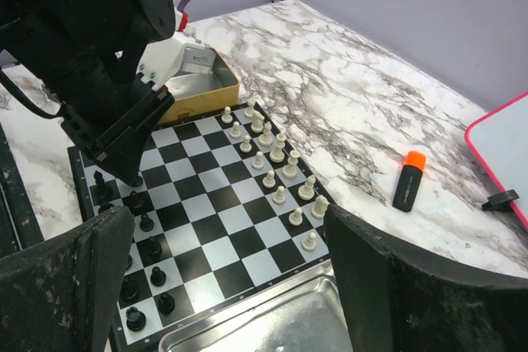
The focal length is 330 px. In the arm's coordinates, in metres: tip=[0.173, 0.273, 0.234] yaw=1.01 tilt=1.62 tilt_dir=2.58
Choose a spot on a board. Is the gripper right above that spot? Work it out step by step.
Board: pixel (224, 233)
Going straight down, the gripper lands at: (214, 343)
Error right in the picture ~ 0.006 m
Error up in the picture ~ 0.112 m
Picture right, in the arm's axes = (cos(yaw), sin(yaw)) = (cos(1.01), sin(1.01)) = (0.532, 0.847)
Picture up, in the arm's axes = (-sin(yaw), cos(yaw)) = (-0.847, 0.532)
Move = error right * picture right + error up * picture up = 0.006 * (0.532, 0.847) + 0.112 * (-0.847, 0.532) = (-0.092, 0.065) m
New position = tip + move = (0.173, 0.273) + (-0.092, 0.065) = (0.081, 0.338) m
Distance to move = sqrt((-0.092)**2 + 0.065**2) = 0.113 m
Lined up (within 0.02 m)? 0.113 >= 0.02, so no
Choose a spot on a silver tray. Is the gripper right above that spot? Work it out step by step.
Silver tray: pixel (289, 319)
Going straight down, the gripper lands at: (214, 343)
Error right in the picture ~ 0.074 m
Error up in the picture ~ 0.027 m
Picture right, in the arm's axes = (cos(yaw), sin(yaw)) = (cos(1.01), sin(1.01)) = (0.532, 0.847)
Picture up, in the arm's axes = (-sin(yaw), cos(yaw)) = (-0.847, 0.532)
Move = error right * picture right + error up * picture up = 0.074 * (0.532, 0.847) + 0.027 * (-0.847, 0.532) = (0.016, 0.077) m
New position = tip + move = (0.173, 0.273) + (0.016, 0.077) = (0.189, 0.350) m
Distance to move = sqrt(0.016**2 + 0.077**2) = 0.079 m
Lined up (within 0.02 m)? 0.079 >= 0.02, so no
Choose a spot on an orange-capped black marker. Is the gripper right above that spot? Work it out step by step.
Orange-capped black marker: pixel (416, 160)
Going straight down, the gripper lands at: (214, 343)
Error right in the picture ~ 0.275 m
Error up in the picture ~ 0.240 m
Picture right, in the arm's axes = (cos(yaw), sin(yaw)) = (cos(1.01), sin(1.01)) = (0.532, 0.847)
Picture up, in the arm's axes = (-sin(yaw), cos(yaw)) = (-0.847, 0.532)
Move = error right * picture right + error up * picture up = 0.275 * (0.532, 0.847) + 0.240 * (-0.847, 0.532) = (-0.057, 0.361) m
New position = tip + move = (0.173, 0.273) + (-0.057, 0.361) = (0.116, 0.634) m
Distance to move = sqrt((-0.057)**2 + 0.361**2) = 0.365 m
Lined up (within 0.02 m)? 0.365 >= 0.02, so no
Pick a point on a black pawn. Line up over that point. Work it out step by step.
Black pawn: pixel (166, 304)
Going straight down, the gripper lands at: (214, 343)
Error right in the picture ~ -0.046 m
Error up in the picture ~ 0.030 m
Picture right, in the arm's axes = (cos(yaw), sin(yaw)) = (cos(1.01), sin(1.01)) = (0.532, 0.847)
Picture up, in the arm's axes = (-sin(yaw), cos(yaw)) = (-0.847, 0.532)
Move = error right * picture right + error up * picture up = -0.046 * (0.532, 0.847) + 0.030 * (-0.847, 0.532) = (-0.050, -0.023) m
New position = tip + move = (0.173, 0.273) + (-0.050, -0.023) = (0.123, 0.250) m
Distance to move = sqrt((-0.050)**2 + (-0.023)**2) = 0.055 m
Lined up before the move (within 0.02 m)? 0.055 >= 0.02, so no
